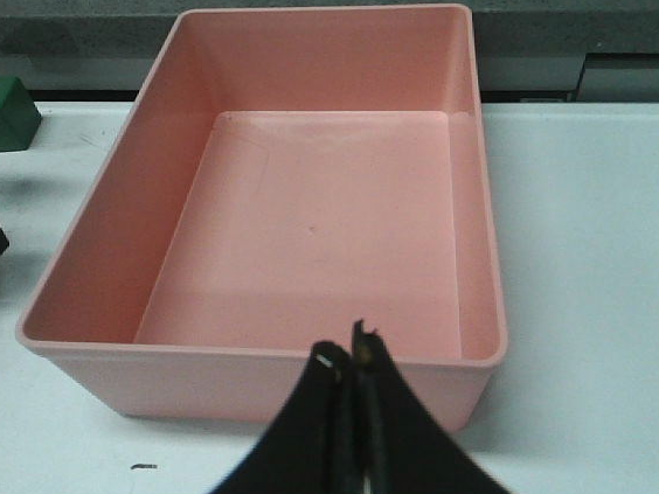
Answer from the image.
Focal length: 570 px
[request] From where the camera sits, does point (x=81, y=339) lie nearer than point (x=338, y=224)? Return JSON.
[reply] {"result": true}
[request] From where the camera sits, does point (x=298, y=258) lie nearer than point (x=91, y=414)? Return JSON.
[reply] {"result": false}
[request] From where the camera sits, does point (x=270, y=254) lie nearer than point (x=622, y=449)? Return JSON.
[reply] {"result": false}
